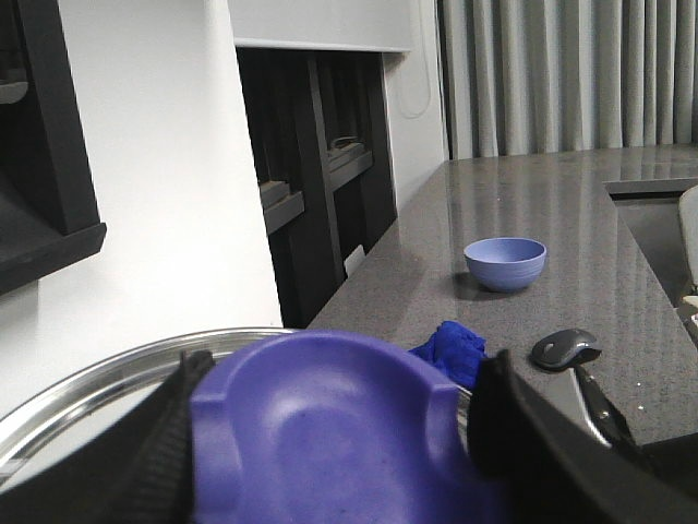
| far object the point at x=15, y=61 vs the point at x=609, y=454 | The point at x=15, y=61 |
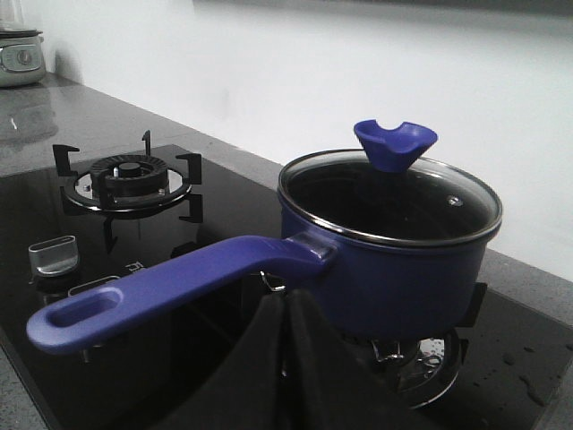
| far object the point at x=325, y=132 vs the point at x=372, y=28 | The point at x=325, y=132 |
